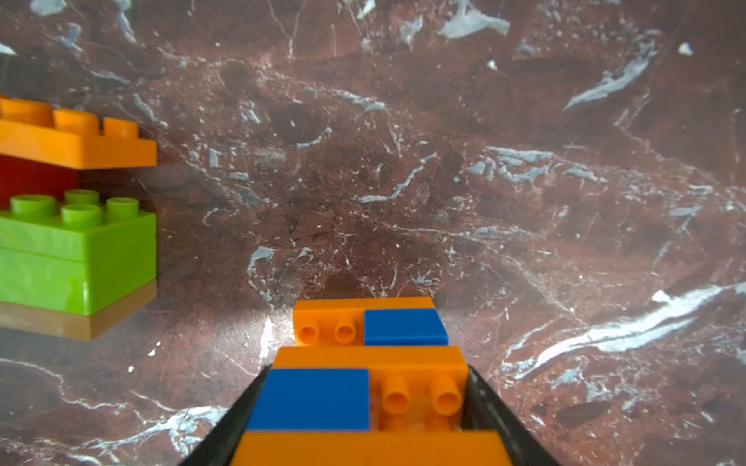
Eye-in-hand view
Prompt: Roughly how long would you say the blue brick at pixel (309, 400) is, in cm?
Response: around 3 centimeters

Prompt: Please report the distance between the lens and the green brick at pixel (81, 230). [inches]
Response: around 3 inches

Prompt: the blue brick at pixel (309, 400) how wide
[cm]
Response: around 2 centimeters

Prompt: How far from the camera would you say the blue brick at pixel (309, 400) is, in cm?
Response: around 7 centimeters

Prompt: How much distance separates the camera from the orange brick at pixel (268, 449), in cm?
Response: around 6 centimeters

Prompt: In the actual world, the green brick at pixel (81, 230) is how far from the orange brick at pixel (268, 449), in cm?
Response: around 9 centimeters

